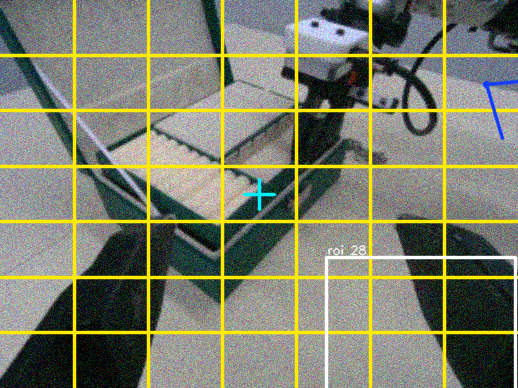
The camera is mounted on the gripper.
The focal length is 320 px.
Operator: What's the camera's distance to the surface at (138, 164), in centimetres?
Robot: About 29.4 cm from the camera.
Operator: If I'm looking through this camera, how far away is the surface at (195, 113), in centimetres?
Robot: 35.3 cm.
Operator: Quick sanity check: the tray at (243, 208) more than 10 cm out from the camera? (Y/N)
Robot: Y.
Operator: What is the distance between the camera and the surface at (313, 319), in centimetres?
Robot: Roughly 27.0 cm from the viewpoint.
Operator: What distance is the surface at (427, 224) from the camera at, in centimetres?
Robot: Roughly 8.5 cm from the viewpoint.
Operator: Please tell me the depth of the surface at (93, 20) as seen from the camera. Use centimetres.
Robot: Depth: 29.9 cm.
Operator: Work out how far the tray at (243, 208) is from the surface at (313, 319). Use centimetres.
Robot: Best guess: 11.3 cm.
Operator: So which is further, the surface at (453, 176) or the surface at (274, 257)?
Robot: The surface at (453, 176) is further away.
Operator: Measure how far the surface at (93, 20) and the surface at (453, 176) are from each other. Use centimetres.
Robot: About 44.5 cm.
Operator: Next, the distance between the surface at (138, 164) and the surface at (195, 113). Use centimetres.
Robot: roughly 9.5 cm
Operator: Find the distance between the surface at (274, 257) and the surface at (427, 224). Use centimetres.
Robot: The distance is about 24.0 cm.
